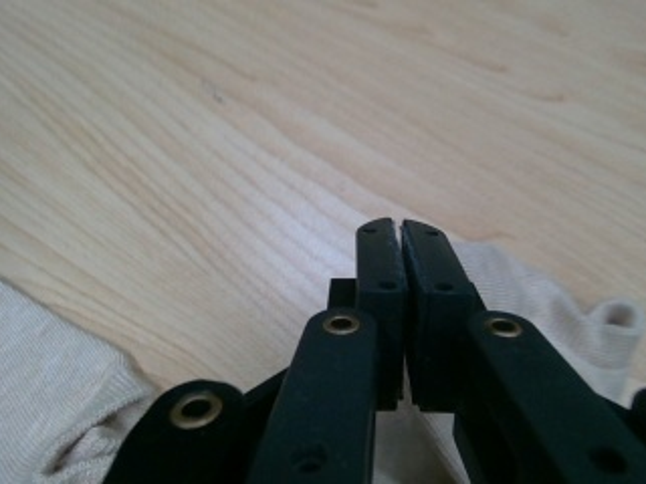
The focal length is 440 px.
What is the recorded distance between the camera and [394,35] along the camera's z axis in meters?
0.233

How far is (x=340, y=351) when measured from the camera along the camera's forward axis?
64 mm

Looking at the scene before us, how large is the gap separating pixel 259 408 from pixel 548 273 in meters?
0.131

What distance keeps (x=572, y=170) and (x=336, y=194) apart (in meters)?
0.106

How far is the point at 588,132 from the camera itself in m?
0.198

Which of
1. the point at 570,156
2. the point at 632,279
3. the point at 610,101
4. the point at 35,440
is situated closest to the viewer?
the point at 35,440

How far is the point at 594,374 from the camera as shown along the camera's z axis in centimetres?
13.5

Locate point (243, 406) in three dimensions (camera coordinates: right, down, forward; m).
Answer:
(-0.011, 0.022, 0.061)

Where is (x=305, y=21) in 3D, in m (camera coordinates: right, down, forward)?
(-0.009, -0.119, 0.237)

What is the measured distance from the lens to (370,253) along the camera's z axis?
0.088 m

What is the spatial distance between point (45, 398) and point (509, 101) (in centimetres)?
21.7

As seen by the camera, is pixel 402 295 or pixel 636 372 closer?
pixel 402 295

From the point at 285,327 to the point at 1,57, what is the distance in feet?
0.615

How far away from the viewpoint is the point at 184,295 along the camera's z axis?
149 mm

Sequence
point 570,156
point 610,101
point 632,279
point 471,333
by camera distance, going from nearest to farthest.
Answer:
1. point 471,333
2. point 632,279
3. point 570,156
4. point 610,101

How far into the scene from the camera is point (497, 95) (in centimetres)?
21.0

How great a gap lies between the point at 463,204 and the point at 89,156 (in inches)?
5.89

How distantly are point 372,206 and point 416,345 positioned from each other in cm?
10.0

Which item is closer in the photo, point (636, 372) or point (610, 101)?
point (636, 372)

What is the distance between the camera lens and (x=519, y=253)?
160mm

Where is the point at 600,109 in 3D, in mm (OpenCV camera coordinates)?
(139, -66, 208)

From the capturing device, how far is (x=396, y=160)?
0.604 ft

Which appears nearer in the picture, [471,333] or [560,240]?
[471,333]
